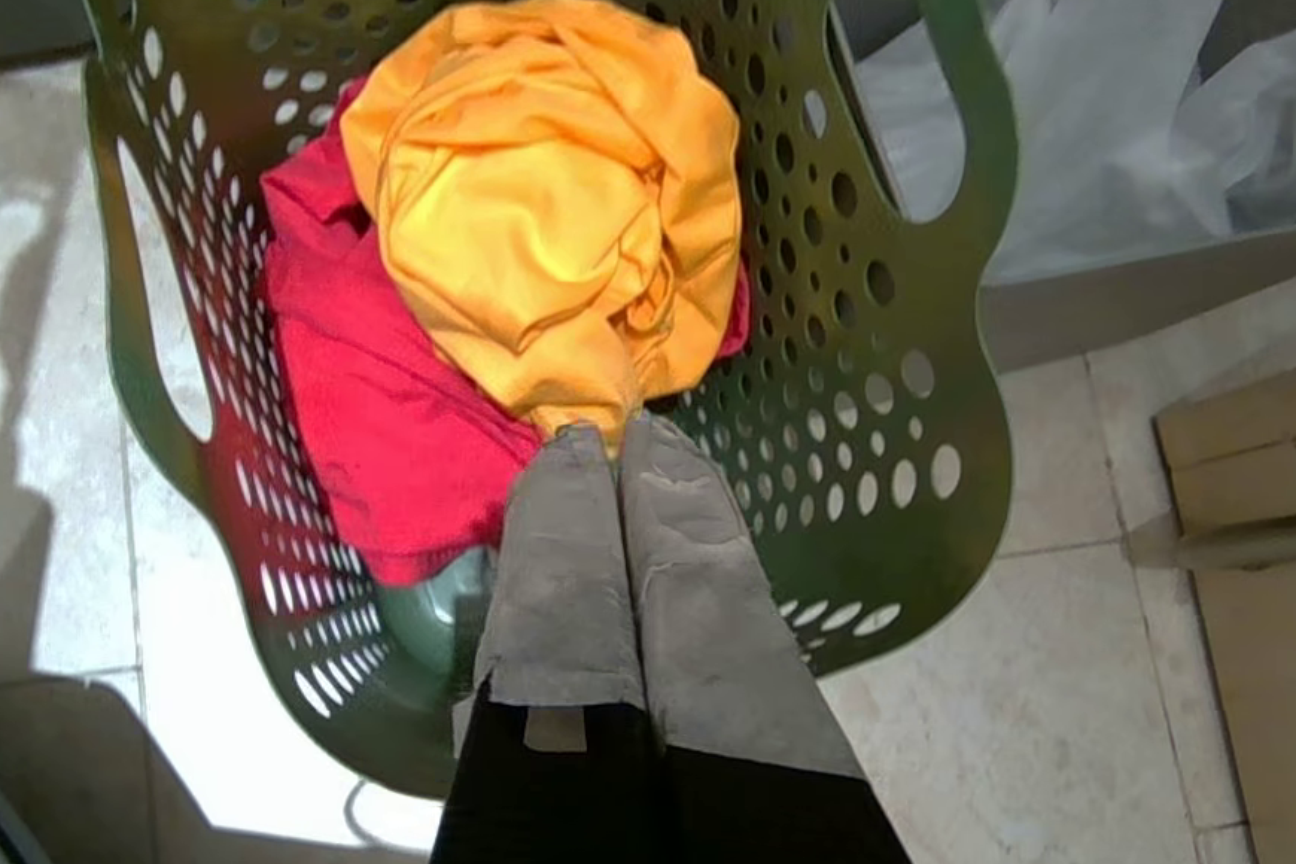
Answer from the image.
Which vertical line of a 3x3 composition grid lies farther from the basket at (845, 419): right or left?

left

If the basket at (845, 419) gets towed away from the middle of the image, which side goes last, left or right?

left

